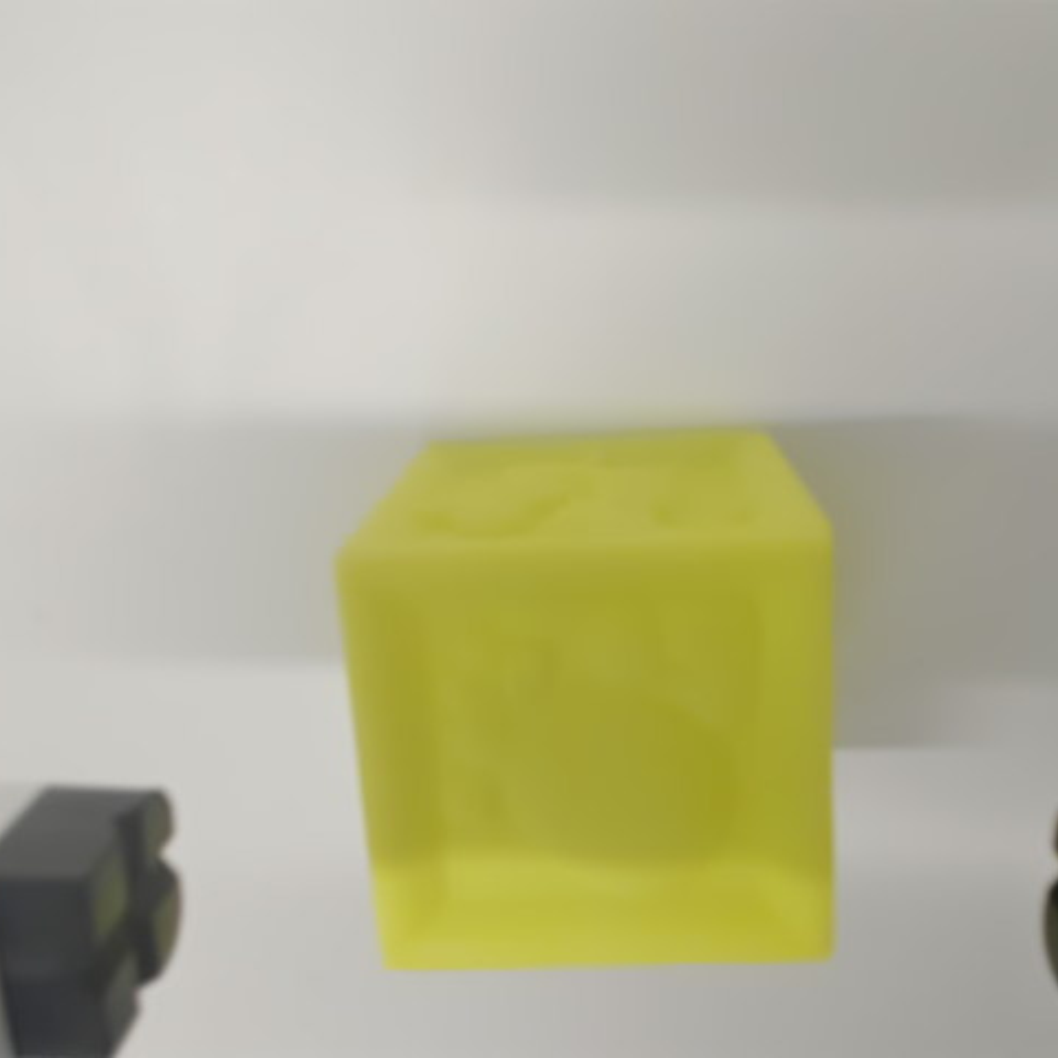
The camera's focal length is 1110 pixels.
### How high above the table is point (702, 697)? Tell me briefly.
It's 4.7 cm up.

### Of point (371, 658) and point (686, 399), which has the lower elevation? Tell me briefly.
It's point (686, 399).

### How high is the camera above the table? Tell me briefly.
It's 16.5 cm up.

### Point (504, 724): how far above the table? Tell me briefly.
It's 4.7 cm up.

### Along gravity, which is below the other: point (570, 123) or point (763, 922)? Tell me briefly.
It's point (570, 123).

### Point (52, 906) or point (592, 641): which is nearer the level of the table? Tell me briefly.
It's point (592, 641).

